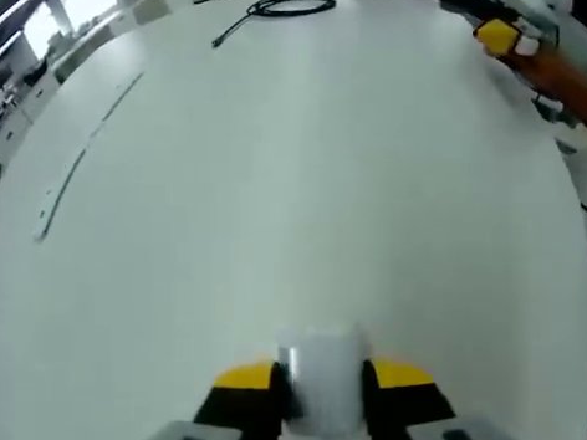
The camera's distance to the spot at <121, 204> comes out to 200 mm.
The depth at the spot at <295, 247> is 158 mm.
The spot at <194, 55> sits 323 mm from the camera.
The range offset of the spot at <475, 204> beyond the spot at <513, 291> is 32 mm.
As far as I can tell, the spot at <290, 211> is 170 mm from the camera.
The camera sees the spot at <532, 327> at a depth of 106 mm.
